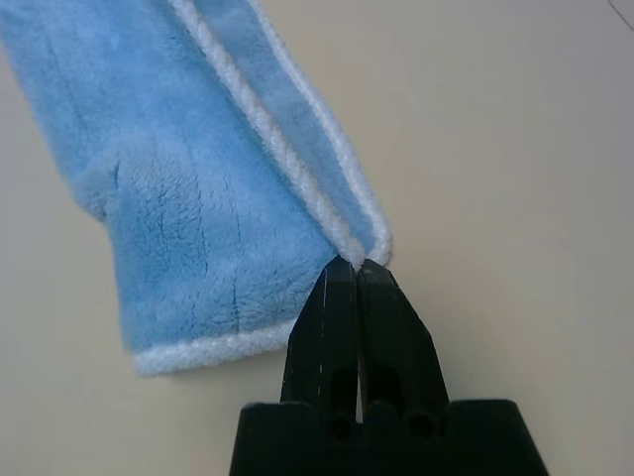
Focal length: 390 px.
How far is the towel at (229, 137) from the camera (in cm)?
15.8
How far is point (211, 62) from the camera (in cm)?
15.2
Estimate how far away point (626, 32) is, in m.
0.255
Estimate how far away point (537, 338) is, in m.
0.185
